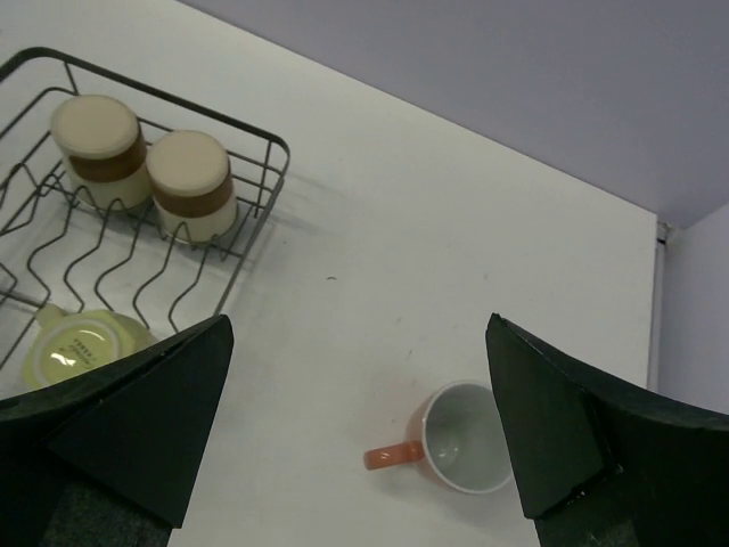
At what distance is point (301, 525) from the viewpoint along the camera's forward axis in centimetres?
37.6

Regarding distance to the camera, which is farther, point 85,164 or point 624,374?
point 624,374

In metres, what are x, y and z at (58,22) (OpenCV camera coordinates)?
(-0.386, -0.304, 0.541)

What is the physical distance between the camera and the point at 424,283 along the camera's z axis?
1.624ft

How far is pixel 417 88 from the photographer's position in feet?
1.89

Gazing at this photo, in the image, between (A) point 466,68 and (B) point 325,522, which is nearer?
(B) point 325,522

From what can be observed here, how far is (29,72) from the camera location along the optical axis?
50.4 cm

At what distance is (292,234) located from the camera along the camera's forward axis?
19.17 inches

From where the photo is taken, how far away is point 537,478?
104 millimetres

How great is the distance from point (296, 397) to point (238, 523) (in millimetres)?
112

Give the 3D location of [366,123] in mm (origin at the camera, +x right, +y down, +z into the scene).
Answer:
(-11, -189, 572)

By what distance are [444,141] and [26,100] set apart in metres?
0.49

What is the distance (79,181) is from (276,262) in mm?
190

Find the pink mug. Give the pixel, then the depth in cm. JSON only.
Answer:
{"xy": [461, 438], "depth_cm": 41.3}

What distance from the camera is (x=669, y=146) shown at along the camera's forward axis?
1.703 feet

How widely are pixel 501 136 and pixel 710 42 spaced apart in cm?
23.4

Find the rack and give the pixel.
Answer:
(268, 188)

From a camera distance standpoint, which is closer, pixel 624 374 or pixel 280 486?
pixel 280 486

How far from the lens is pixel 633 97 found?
48.4cm
